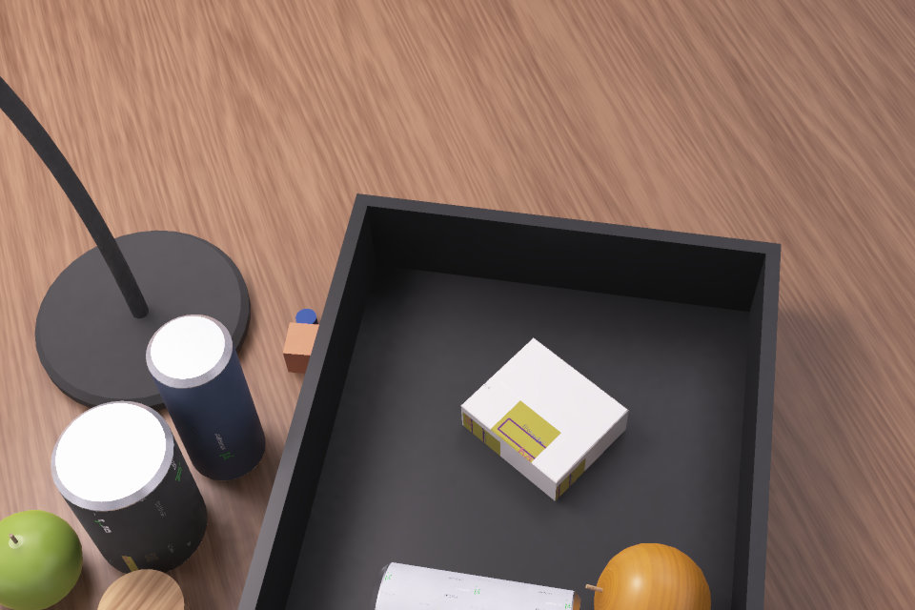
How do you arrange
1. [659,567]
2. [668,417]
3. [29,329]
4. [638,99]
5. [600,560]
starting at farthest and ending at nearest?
1. [638,99]
2. [29,329]
3. [668,417]
4. [600,560]
5. [659,567]

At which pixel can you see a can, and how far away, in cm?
[207, 396], 77.3 cm

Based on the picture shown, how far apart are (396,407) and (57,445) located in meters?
0.236

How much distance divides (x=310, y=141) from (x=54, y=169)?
0.289 meters

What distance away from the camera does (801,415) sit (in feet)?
2.891

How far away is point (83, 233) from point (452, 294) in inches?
11.71

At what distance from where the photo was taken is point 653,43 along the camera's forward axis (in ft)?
3.569

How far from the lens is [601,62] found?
3.535ft

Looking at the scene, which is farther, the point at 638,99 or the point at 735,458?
the point at 638,99

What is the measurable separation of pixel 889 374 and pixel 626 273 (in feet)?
0.651

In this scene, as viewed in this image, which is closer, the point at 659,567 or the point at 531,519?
the point at 659,567

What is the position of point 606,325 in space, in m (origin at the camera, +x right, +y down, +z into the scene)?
(0.109, 0.015, 0.925)

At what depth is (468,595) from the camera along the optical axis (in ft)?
2.449

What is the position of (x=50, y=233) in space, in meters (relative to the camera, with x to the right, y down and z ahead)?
(-0.320, -0.056, 0.995)

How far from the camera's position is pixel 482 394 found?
34.00 inches

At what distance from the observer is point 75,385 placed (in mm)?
895

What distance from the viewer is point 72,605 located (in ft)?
2.699

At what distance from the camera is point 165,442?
76.2 centimetres
